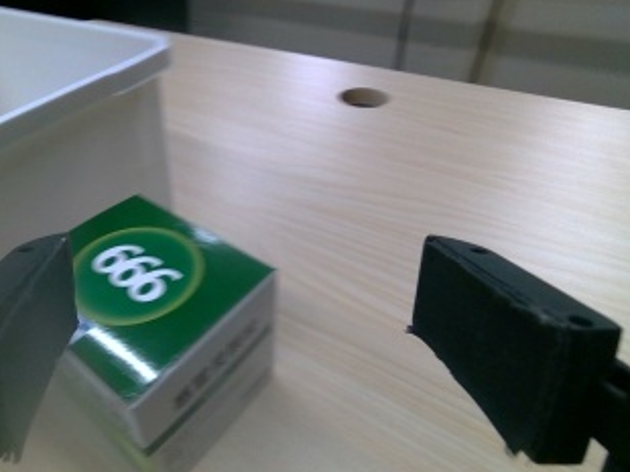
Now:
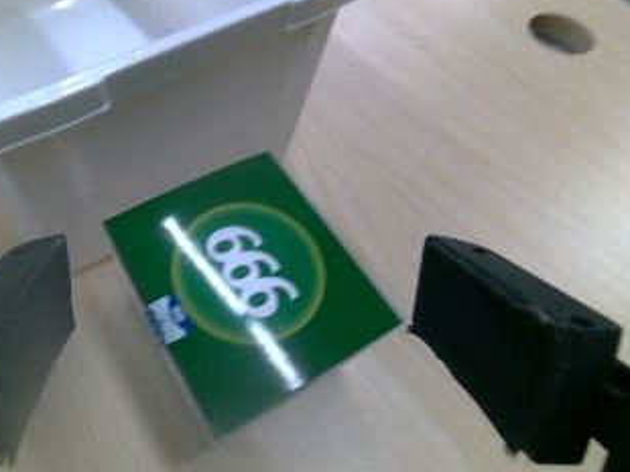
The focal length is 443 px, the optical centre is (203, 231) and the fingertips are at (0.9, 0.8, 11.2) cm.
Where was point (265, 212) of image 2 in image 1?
[142, 231]
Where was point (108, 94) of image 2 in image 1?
out of view
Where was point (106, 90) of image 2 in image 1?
out of view
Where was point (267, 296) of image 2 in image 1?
[153, 284]
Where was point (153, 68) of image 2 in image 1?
[12, 130]
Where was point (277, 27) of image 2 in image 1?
[108, 94]
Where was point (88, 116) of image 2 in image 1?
out of view
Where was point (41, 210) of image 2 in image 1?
out of view
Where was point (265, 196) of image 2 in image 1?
[140, 221]
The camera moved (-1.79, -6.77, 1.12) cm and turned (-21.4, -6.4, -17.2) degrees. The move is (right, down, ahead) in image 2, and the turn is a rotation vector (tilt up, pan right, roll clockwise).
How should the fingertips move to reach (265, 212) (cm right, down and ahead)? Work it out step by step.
Same point in image 1: (142, 231)
Lens distortion: small
With the camera's turn undone = (142, 231) rotated by (21.4, 6.4, 17.2) degrees = (218, 48)
Parallax in y = 48 - 212 = -164 px
Pixels from centre = 48 - 231 = -183 px
Depth = (focal length * move down - pixels from centre * move ahead) / parallax = (443 * (-6.77) - (-183) * 1.12) / (-164) = (-2999.11 - (-204.96)) / (-164) = -2794.15 / (-164) = 17.0 cm
Right of the camera = (x - centre x) * depth / focal length = (265 - 203) * 17.0 / 443 = 2.4 cm
Down from the camera = (y - centre y) * depth / focal length = (212 - 231) * 17.0 / 443 = -0.7 cm
Offset = (right, down, depth) - fingertips = (2.4, -0.7, 17.0) - (0.9, 0.8, 11.2) = (1.5, -1.5, 5.8) cm
If I closed now, would that point be between the fingertips? no
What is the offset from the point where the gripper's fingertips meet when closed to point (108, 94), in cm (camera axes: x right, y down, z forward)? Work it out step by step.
Same point in image 1: out of view, so can't triangulate
Estimated depth ~ 13.9 cm
Right of the camera = (x - centre x) * depth / focal length = (108 - 203) * 13.9 / 443 = -3.0 cm
Down from the camera = (y - centre y) * depth / focal length = (94 - 231) * 13.9 / 443 = -4.3 cm
Offset = (right, down, depth) - fingertips = (-3.0, -4.3, 13.9) - (0.9, 0.8, 11.2) = (-3.9, -5.1, 2.7) cm
If I closed now, would that point be between the fingertips? no
